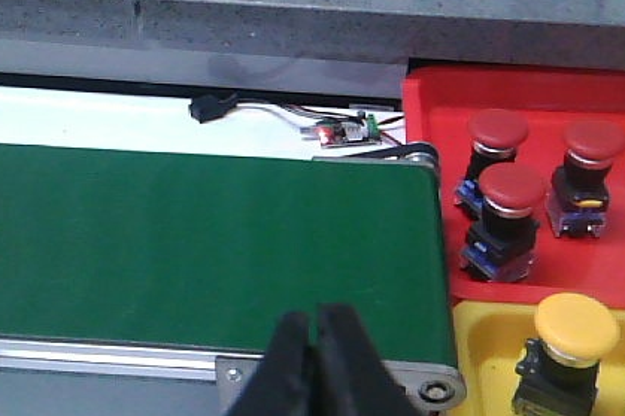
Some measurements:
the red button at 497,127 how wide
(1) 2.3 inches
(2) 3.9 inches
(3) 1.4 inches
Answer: 3
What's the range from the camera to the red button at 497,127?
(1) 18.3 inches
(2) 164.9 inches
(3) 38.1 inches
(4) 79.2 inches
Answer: 1
